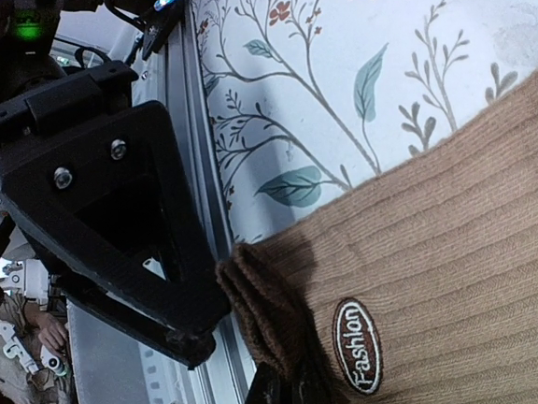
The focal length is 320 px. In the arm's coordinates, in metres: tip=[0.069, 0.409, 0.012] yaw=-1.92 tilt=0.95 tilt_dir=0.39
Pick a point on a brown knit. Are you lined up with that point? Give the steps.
Brown knit: pixel (457, 245)
Going straight down, the gripper lands at: (305, 367)
Gap right in the picture: about 0.053 m
Gap up in the picture: about 0.038 m
Picture right, in the arm's axes = (cos(yaw), sin(yaw)) = (cos(-1.92), sin(-1.92)) = (-0.342, -0.940)
Picture up, in the arm's axes = (-sin(yaw), cos(yaw)) = (0.940, -0.342)
Move = gap right * picture right + gap up * picture up = 0.053 * (-0.342, -0.940) + 0.038 * (0.940, -0.342) = (0.018, -0.063) m
Target = tip + move = (0.069, 0.409) + (0.018, -0.063) = (0.087, 0.346) m
Distance to move = sqrt(0.018^2 + (-0.063)^2) = 0.066 m
Lined up (within 0.02 m)? 0.066 >= 0.02, so no
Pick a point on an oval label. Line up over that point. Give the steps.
Oval label: pixel (358, 348)
Going straight down, the gripper lands at: (305, 367)
Gap right in the picture: about 0.026 m
Gap up in the picture: about 0.011 m
Picture right, in the arm's axes = (cos(yaw), sin(yaw)) = (cos(-1.92), sin(-1.92)) = (-0.342, -0.940)
Picture up, in the arm's axes = (-sin(yaw), cos(yaw)) = (0.940, -0.342)
Move = gap right * picture right + gap up * picture up = 0.026 * (-0.342, -0.940) + 0.011 * (0.940, -0.342) = (0.001, -0.028) m
Target = tip + move = (0.069, 0.409) + (0.001, -0.028) = (0.070, 0.381) m
Distance to move = sqrt(0.001^2 + (-0.028)^2) = 0.028 m
Already lined up (within 0.02 m)? 0.028 >= 0.02, so no
